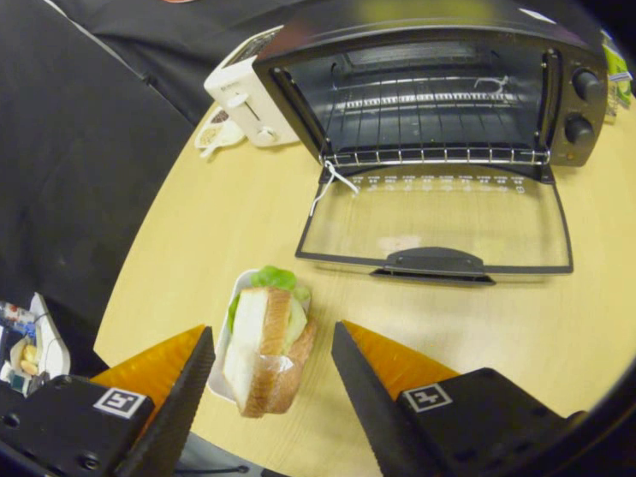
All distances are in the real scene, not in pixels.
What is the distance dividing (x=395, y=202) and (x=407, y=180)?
1.67 inches

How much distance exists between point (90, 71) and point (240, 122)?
697mm

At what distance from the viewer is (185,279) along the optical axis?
1.221 ft

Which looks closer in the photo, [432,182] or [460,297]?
[460,297]

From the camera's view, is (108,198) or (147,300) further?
(108,198)

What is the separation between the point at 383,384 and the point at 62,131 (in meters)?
0.981

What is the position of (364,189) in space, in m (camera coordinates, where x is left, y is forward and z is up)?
(-0.062, 0.360, 0.072)

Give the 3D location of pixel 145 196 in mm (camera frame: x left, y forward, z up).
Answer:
(601, 839, 168)

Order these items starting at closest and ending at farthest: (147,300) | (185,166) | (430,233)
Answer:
(430,233) → (147,300) → (185,166)

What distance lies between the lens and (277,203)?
395 millimetres

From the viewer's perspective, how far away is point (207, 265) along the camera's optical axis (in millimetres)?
373

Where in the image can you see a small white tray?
(234, 306)

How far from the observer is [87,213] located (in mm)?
674

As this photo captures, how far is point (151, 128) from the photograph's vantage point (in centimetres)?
76.7

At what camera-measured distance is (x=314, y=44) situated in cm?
18.1

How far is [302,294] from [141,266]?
1.055 ft

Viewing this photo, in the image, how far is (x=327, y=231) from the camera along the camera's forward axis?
1.128 feet

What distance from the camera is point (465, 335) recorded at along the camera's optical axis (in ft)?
0.764
